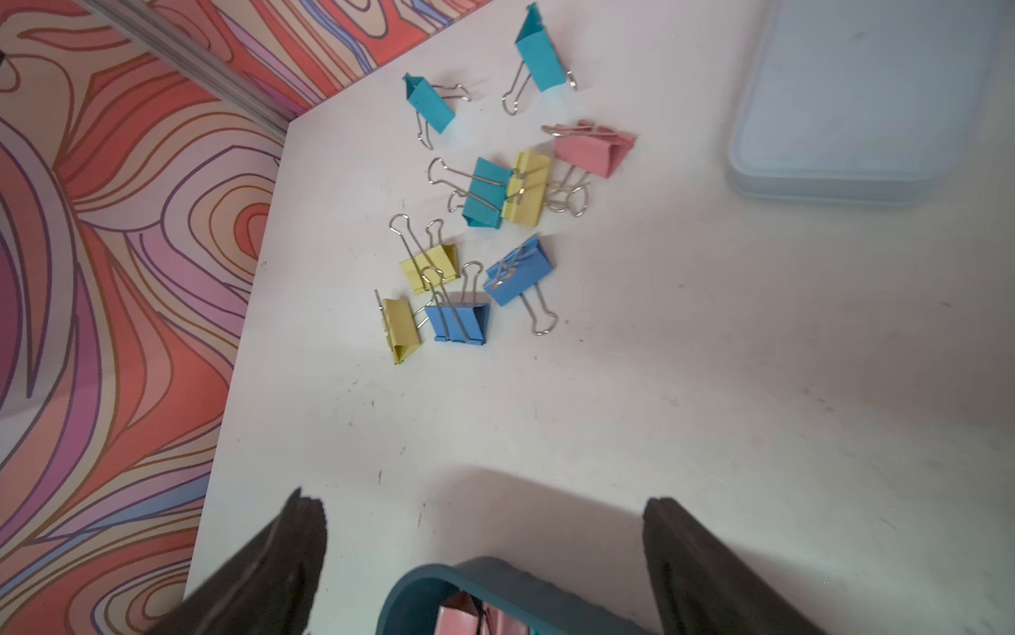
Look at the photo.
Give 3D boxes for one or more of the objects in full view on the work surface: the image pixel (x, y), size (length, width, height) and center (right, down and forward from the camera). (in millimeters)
- blue binder clip: [522, 269], [54, 53, 22], [15, -22, 277] mm
- yellow binder clip: [530, 190], [65, 44, 35], [24, -98, 285] mm
- blue binder clip: [461, 321], [79, 66, 23], [-47, -15, 309] mm
- yellow binder clip: [440, 256], [59, 50, 23], [-73, -57, 335] mm
- yellow binder clip: [402, 337], [59, 29, 23], [-101, 8, 333] mm

